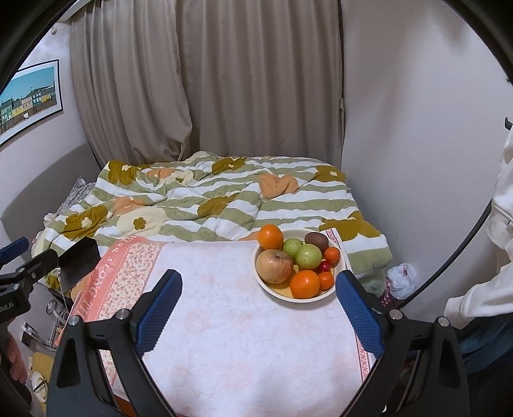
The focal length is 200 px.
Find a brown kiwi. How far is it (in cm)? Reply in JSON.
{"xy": [316, 239], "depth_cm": 41.8}
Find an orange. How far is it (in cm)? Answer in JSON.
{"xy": [270, 236], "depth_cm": 40.5}
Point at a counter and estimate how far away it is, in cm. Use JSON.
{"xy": [240, 337], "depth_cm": 30.6}
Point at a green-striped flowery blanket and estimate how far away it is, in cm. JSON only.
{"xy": [224, 199], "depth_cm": 94.3}
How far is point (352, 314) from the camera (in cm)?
8.8
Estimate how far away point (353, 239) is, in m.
0.594
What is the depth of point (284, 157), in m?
1.334
